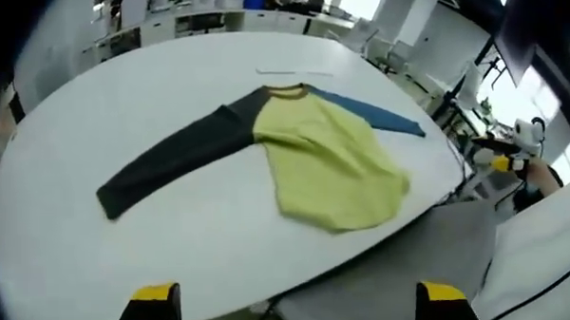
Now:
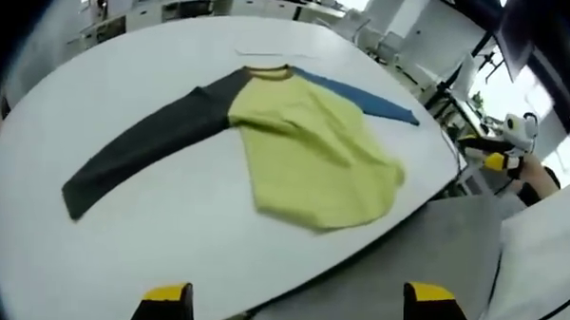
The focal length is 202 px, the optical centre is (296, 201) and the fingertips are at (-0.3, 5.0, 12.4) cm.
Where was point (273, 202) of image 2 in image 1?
[294, 208]
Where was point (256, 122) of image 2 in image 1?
[277, 139]
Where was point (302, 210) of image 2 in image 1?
[319, 214]
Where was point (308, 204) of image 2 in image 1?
[324, 209]
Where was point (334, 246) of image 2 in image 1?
[347, 245]
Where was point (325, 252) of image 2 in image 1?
[338, 249]
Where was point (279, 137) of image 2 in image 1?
[298, 151]
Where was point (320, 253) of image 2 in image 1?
[334, 250]
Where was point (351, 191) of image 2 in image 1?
[362, 198]
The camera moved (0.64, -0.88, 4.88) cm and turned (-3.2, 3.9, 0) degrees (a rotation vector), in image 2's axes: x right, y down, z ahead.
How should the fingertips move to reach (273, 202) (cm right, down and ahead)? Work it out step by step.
Same point in image 1: (294, 208)
Lens distortion: small
Corrected for the turn = (294, 208) rotated by (3.2, -3.9, 0) degrees = (280, 197)
Parallax in x = 280 - 273 = 7 px, too small to triangulate
Depth ≈ 26.0 cm
Right of the camera = (x - centre x) * depth / focal length = (273 - 296) * 26.0 / 202 = -3.0 cm
Down from the camera = (y - centre y) * depth / focal length = (202 - 201) * 26.0 / 202 = 0.1 cm
Offset = (right, down, depth) - fingertips = (-3.0, 0.1, 26.0) - (-0.3, 5.0, 12.4) = (-2.7, -4.9, 13.6) cm
Would the fingertips close on that exact spot? no
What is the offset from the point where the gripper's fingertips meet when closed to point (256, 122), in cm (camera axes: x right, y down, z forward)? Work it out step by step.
Same point in image 1: (277, 139)
Lens distortion: small
Corrected for the turn = (277, 139) rotated by (3.2, -3.9, 0) degrees = (263, 126)
Parallax in x = 263 - 256 = 7 px, too small to triangulate
Depth ≈ 31.2 cm
Right of the camera ≈ -6.8 cm
Down from the camera ≈ -12.9 cm
Offset = (right, down, depth) - fingertips = (-6.8, -12.9, 31.2) - (-0.3, 5.0, 12.4) = (-6.5, -17.9, 18.8) cm
Would the fingertips close on that exact spot? no
